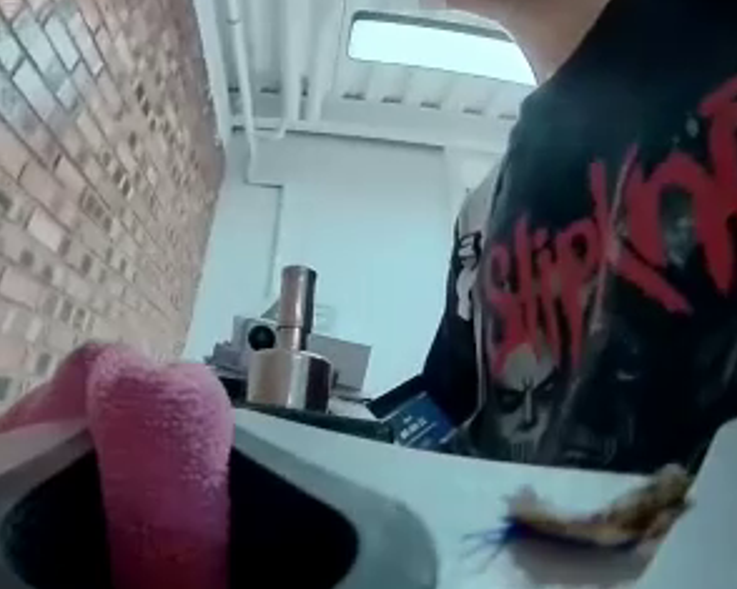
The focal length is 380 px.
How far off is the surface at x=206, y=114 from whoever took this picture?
143.9 centimetres
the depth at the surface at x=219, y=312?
179.7 centimetres
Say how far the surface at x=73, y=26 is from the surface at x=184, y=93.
72.6 centimetres
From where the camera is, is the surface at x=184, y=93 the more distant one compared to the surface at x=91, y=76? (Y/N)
Y
